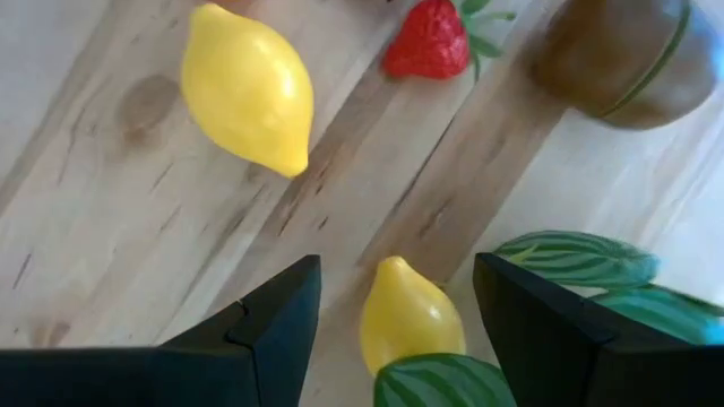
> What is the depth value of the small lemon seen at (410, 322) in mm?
139
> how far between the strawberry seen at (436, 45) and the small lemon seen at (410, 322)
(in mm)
104
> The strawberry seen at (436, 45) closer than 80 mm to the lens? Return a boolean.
false
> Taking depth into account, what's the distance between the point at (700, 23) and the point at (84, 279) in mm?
257
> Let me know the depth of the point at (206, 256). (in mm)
159
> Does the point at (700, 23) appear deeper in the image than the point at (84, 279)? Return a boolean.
false
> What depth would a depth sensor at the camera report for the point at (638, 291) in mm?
132
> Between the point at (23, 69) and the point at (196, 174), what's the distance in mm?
74
